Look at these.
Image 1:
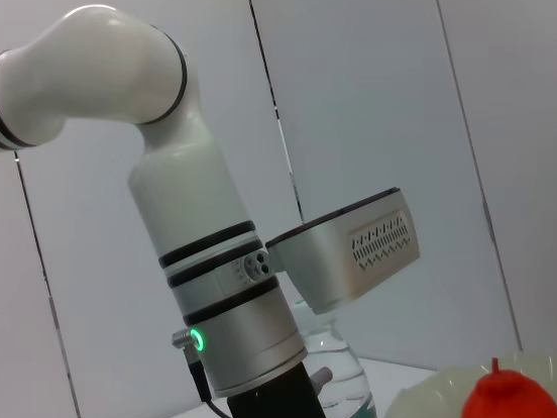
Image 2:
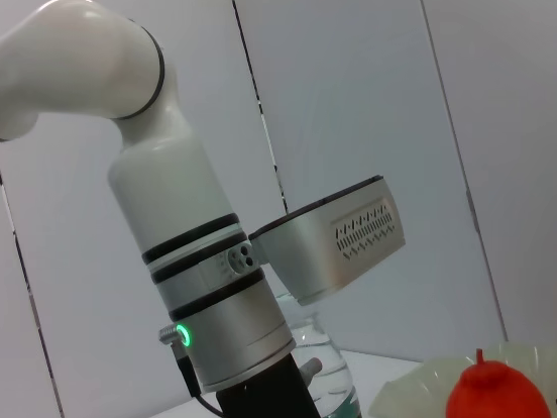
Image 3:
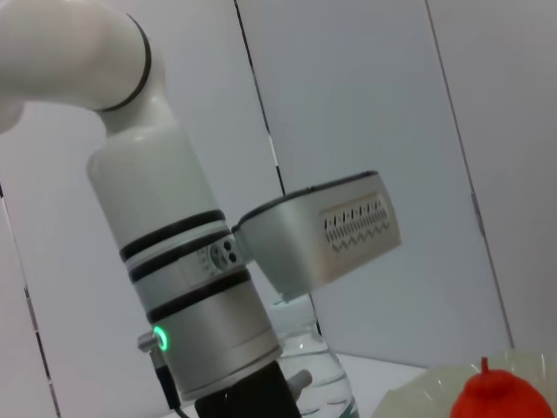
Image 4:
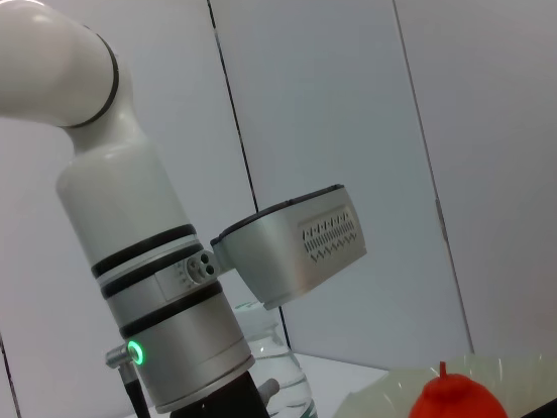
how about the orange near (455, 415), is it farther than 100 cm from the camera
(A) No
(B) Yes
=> (A)
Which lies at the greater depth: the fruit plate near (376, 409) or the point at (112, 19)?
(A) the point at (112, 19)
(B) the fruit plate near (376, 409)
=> (A)
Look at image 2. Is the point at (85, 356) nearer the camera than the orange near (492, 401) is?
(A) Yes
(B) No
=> (B)
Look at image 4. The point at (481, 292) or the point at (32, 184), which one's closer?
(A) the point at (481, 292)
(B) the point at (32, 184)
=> (A)
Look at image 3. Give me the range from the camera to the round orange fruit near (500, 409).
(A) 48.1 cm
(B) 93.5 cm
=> (A)
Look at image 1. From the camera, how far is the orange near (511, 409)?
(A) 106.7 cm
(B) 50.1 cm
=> (B)
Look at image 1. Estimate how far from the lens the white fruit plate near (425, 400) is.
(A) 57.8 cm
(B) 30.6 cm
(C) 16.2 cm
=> (A)
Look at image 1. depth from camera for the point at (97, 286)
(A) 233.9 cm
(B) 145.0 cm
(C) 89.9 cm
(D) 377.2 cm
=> (C)
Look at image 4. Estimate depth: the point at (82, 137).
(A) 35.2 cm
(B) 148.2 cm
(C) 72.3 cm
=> (A)
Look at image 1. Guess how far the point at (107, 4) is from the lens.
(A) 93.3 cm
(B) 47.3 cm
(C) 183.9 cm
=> (A)
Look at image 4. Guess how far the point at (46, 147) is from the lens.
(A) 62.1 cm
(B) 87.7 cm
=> (B)
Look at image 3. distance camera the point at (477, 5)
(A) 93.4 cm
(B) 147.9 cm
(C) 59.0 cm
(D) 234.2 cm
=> (C)
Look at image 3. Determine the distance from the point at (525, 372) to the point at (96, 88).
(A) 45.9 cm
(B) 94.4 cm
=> (A)
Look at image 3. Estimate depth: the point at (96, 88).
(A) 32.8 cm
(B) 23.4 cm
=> (A)
